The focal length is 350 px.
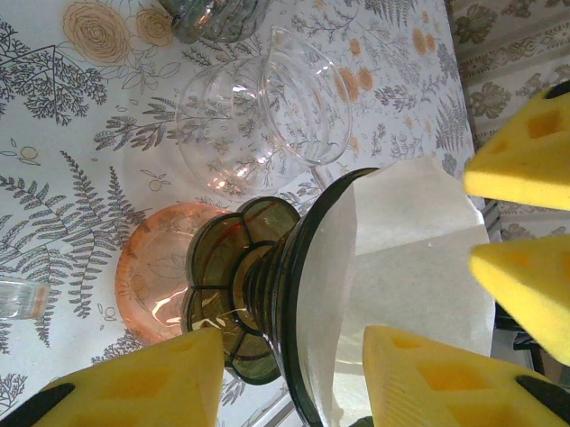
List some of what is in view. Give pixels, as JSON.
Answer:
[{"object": "dripper", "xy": [256, 286]}, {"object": "filter", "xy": [410, 258]}]

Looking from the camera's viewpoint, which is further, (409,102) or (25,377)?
(409,102)

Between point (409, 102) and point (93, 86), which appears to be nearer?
point (93, 86)

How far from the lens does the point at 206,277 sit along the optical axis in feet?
0.540

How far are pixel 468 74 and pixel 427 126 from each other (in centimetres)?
24.5

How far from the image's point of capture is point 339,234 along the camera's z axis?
103 millimetres

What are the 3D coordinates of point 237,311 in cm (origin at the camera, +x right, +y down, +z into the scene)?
(-2.3, 4.8, 17.4)

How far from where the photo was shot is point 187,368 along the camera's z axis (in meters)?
0.068

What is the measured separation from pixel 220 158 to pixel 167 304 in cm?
11.8

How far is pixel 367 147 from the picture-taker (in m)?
0.420

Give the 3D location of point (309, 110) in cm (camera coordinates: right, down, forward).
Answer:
(2.5, -10.5, 35.6)

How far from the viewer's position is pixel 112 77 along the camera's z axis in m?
0.231

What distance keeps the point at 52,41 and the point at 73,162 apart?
7.3 centimetres

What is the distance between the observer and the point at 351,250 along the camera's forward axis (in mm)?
99

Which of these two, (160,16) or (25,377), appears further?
(160,16)

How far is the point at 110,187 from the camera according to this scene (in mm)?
226

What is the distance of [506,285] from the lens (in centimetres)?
9.8

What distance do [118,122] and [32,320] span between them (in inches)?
5.10
